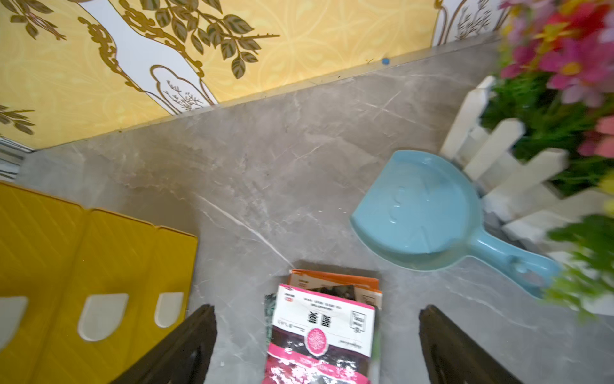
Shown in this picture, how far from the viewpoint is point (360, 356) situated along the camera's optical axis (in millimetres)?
219

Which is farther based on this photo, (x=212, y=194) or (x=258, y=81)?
(x=258, y=81)

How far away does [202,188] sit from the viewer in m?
0.38

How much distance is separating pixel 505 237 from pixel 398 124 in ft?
0.63

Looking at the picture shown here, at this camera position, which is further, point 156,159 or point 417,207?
point 156,159

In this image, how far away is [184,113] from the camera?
1.531ft

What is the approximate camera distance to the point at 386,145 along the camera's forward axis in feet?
1.07

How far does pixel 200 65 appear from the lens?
39.2 centimetres

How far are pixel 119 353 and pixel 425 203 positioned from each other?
0.38m

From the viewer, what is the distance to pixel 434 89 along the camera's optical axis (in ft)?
1.13

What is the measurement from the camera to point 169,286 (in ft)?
0.92

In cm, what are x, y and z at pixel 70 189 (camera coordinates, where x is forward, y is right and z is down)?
(46.2, -51.6, -0.7)

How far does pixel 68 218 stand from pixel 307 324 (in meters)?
0.25

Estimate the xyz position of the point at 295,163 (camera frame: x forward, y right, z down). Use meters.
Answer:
(0.353, -0.023, -0.045)

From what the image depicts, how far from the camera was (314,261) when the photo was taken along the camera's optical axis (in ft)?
0.96

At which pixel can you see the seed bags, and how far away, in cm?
(323, 328), 23.4 cm

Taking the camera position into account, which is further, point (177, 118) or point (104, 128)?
point (104, 128)

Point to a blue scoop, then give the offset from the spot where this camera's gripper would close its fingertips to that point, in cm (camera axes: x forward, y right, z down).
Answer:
[421, 216], offset (18.3, 14.4, -2.2)

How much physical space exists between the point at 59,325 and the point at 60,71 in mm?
449
